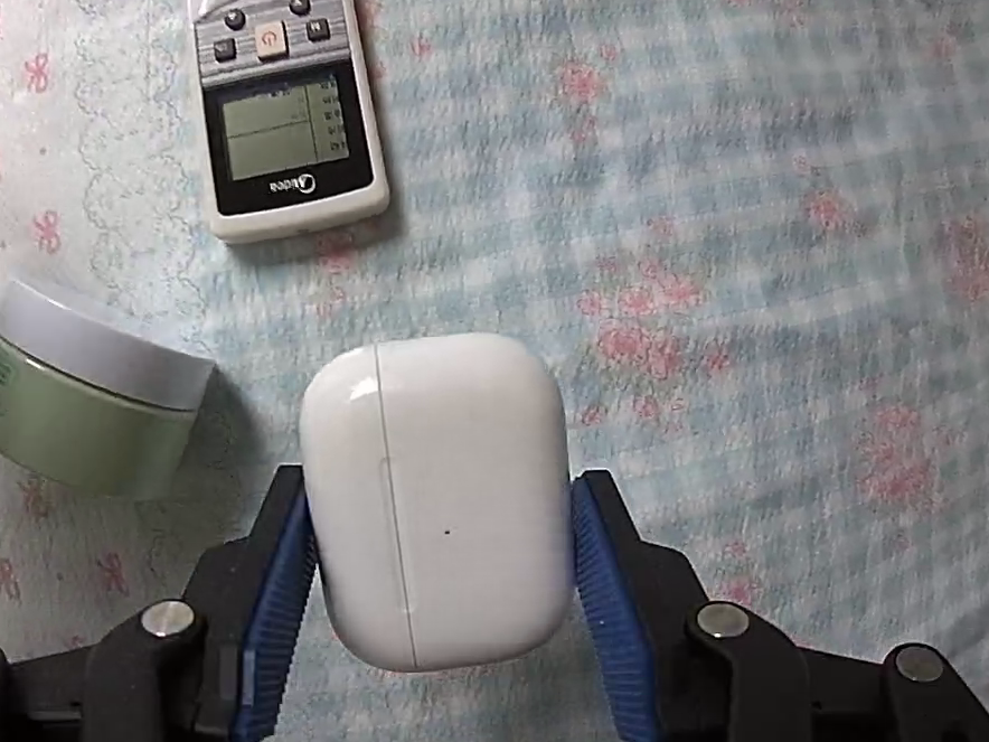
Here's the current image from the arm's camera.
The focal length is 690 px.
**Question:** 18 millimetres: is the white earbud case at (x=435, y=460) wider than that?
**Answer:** yes

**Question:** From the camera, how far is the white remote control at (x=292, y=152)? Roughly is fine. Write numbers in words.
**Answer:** two hundred five millimetres

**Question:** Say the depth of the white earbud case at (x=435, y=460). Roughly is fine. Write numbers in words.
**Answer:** one hundred one millimetres

